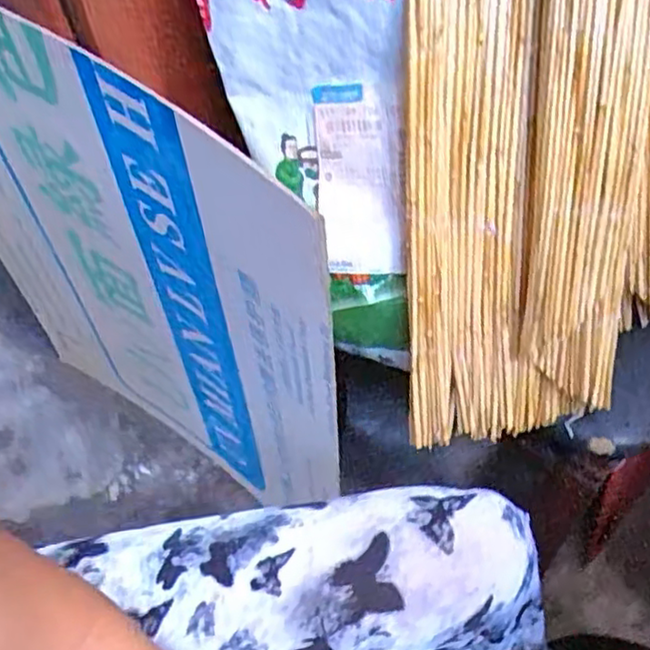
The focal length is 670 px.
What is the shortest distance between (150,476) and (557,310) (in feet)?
2.27

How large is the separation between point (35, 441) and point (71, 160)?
1.780ft

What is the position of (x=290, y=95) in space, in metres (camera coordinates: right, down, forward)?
(-0.021, -0.160, 0.522)

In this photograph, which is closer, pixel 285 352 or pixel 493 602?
pixel 493 602

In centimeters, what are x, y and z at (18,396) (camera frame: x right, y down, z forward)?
(-46.1, 11.8, 110.8)

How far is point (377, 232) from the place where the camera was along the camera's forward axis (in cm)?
50.7

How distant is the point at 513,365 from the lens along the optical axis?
0.50 m

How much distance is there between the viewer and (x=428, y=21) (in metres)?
0.45

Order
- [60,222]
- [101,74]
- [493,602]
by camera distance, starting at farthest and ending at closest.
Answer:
[60,222], [101,74], [493,602]

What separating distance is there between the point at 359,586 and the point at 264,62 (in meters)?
0.37

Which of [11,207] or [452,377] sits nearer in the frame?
[452,377]

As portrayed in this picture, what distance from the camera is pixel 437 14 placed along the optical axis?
449 mm

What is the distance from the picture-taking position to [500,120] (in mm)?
470

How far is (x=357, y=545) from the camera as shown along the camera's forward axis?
1.311 ft

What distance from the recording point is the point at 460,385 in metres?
0.51

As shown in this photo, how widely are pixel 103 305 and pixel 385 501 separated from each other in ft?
1.79

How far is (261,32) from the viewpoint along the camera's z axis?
1.690 ft

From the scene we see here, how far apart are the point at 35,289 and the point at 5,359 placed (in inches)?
7.35

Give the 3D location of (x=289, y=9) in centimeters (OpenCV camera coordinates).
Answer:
(-1.9, -20.5, 49.1)

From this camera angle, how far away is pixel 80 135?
2.080 ft

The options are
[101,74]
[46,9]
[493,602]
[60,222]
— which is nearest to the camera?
[493,602]

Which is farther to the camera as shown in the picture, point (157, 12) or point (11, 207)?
point (11, 207)

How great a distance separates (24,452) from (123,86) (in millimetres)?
696
